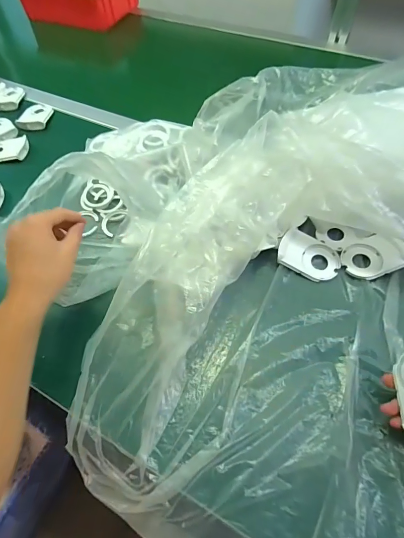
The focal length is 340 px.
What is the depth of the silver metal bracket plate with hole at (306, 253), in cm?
46.2
